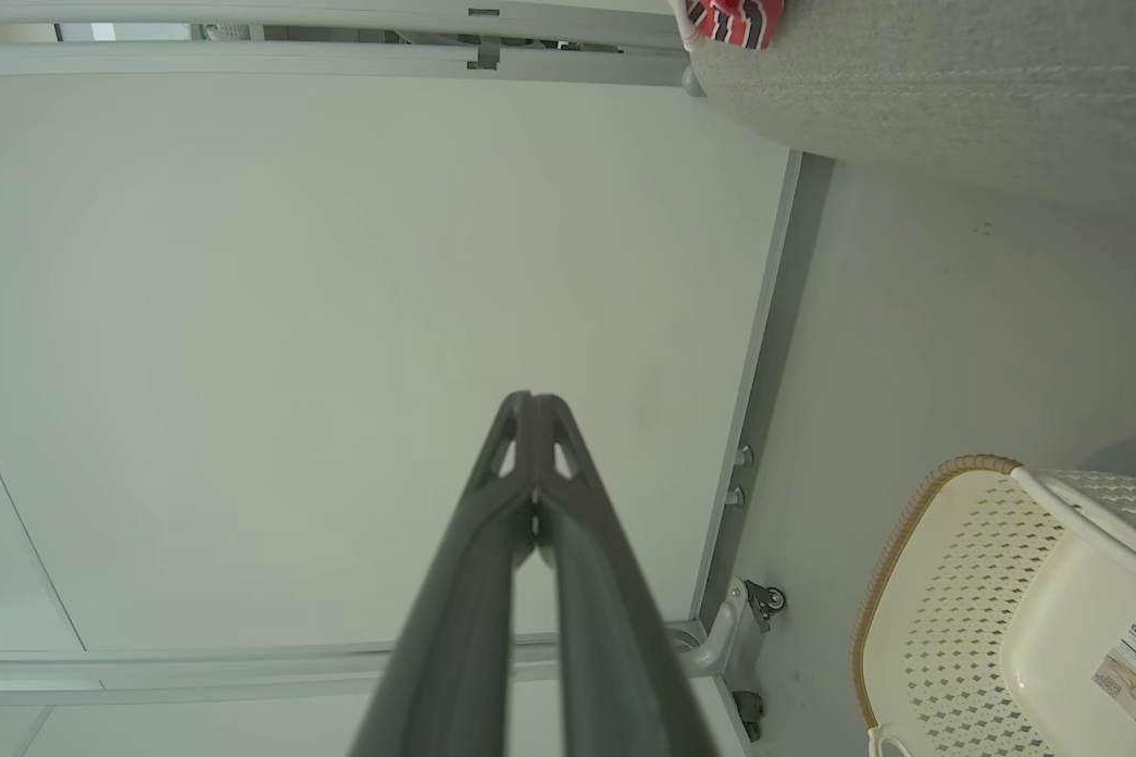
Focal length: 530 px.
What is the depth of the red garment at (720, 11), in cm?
25.4
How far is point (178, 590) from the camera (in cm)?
91.7
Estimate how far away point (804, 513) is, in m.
0.790
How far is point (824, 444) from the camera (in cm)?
74.6
